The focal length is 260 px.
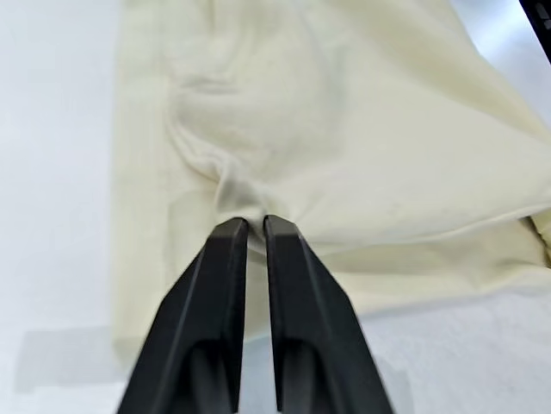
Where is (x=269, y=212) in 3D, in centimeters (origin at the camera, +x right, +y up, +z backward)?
(-0.2, 0.3, -10.3)

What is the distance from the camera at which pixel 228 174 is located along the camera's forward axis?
0.11m

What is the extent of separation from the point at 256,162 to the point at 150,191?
1.96 inches

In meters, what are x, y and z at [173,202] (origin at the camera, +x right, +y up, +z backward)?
(-0.045, 0.008, -0.115)

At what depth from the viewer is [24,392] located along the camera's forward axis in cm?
9.2

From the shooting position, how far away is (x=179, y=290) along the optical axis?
0.210 ft

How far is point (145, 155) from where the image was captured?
0.406 feet

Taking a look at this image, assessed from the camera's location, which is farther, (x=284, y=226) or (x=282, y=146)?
(x=282, y=146)

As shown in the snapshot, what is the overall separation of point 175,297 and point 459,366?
14.4 cm

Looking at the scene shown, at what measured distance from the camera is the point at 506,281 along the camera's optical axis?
146 millimetres

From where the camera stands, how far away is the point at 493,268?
0.15 meters

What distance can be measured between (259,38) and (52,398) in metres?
0.20

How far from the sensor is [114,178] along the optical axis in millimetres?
118

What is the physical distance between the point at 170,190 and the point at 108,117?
5.3cm

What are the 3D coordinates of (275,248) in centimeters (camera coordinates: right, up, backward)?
(0.0, -0.8, -7.1)

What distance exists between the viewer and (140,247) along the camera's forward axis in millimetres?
109

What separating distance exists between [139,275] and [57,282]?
0.107 ft

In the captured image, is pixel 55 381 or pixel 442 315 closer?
pixel 55 381

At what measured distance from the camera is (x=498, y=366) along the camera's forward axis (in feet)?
0.44

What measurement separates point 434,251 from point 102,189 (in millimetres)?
163

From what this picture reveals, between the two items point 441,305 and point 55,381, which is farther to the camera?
point 441,305
